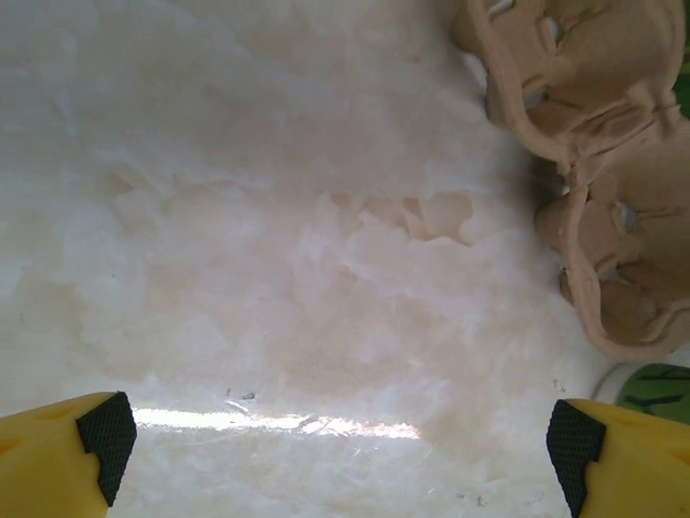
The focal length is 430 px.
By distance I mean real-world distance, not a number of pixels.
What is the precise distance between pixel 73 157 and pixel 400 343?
0.169 meters

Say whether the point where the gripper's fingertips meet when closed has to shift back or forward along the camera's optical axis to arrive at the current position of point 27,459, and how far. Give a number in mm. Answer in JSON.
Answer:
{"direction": "back", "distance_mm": 29}

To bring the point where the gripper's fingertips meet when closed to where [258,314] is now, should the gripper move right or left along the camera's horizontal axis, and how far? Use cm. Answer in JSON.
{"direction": "left", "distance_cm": 3.8}

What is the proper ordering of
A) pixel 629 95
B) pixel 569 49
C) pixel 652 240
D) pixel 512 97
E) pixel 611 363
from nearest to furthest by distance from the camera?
1. pixel 512 97
2. pixel 629 95
3. pixel 569 49
4. pixel 652 240
5. pixel 611 363

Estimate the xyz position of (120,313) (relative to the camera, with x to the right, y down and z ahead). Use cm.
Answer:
(-9.3, 2.2, 18.0)

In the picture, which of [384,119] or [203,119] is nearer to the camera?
[203,119]

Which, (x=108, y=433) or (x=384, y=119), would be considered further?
(x=384, y=119)

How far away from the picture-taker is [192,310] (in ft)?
0.616

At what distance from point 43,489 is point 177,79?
0.157m

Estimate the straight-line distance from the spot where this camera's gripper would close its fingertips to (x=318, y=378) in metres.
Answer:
0.116

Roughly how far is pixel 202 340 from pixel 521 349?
172mm

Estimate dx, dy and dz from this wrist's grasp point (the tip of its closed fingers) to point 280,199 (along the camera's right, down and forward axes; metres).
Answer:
(-0.027, -0.063, 0.099)

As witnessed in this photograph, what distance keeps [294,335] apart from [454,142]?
4.87 inches

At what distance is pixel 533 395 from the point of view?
245 mm

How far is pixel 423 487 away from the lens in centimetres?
23.1

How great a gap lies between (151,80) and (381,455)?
0.684 feet

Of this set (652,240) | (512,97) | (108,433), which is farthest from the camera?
(652,240)

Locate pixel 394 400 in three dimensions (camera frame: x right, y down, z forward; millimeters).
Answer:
(29, 72, 220)

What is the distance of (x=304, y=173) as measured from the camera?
0.638 feet

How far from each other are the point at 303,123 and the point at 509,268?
0.133 meters

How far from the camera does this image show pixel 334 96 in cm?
19.4

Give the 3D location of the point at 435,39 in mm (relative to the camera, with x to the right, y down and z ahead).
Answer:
(47, -108, 204)

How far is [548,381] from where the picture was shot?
24.6 cm

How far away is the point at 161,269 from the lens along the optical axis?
0.599ft

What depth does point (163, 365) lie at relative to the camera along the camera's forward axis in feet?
0.614

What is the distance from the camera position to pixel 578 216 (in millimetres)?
184

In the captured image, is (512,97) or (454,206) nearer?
(512,97)
